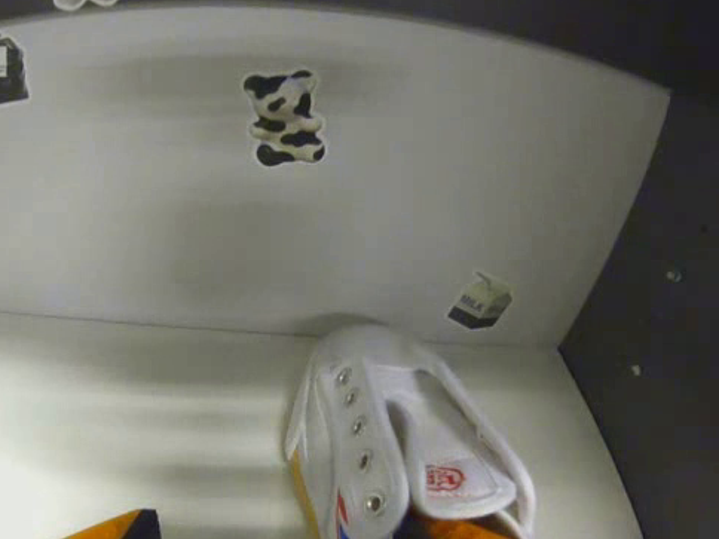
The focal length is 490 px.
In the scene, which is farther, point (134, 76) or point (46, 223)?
point (46, 223)

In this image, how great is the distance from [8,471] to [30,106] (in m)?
0.207

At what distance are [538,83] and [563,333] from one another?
0.193 meters

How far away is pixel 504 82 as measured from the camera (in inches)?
8.12

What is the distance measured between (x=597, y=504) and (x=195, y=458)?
0.221 meters

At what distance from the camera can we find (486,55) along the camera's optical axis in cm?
19.8

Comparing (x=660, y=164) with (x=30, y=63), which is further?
(x=660, y=164)

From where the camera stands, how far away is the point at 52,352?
23.7cm

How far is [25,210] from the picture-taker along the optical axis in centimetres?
21.2

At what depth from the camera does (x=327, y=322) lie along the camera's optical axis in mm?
287

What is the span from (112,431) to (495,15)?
0.295m

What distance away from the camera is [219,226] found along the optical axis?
23.8 cm

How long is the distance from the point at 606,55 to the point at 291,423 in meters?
0.267

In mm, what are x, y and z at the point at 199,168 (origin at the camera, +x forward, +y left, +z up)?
(217, 76, 57)

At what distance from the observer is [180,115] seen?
19.9cm

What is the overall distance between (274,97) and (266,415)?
7.07 inches

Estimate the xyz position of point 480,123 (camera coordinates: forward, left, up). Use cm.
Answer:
(22.0, -6.1, 8.1)

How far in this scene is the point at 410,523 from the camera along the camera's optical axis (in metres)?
0.126

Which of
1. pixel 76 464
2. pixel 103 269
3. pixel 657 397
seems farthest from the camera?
pixel 103 269

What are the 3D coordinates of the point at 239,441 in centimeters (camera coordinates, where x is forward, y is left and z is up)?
(21.6, 5.7, -9.7)

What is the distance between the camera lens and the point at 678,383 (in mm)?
198

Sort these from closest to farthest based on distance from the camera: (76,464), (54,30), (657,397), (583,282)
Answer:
(54,30) → (76,464) → (657,397) → (583,282)
